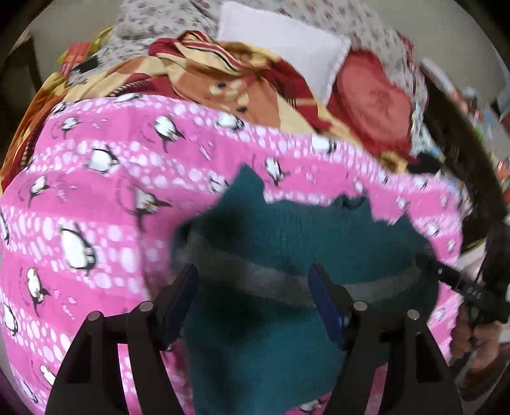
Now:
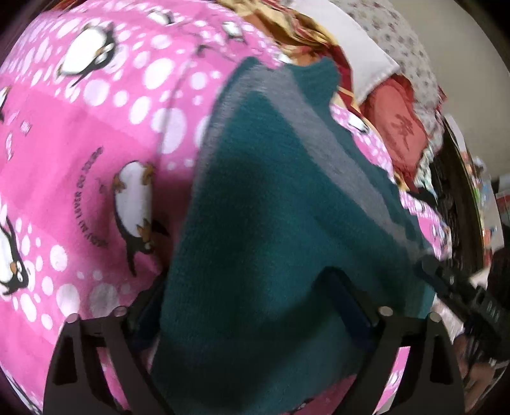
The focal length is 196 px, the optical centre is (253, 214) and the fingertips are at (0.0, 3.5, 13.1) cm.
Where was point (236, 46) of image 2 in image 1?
[175, 147]
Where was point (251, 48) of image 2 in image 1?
[189, 136]
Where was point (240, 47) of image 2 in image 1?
[179, 146]
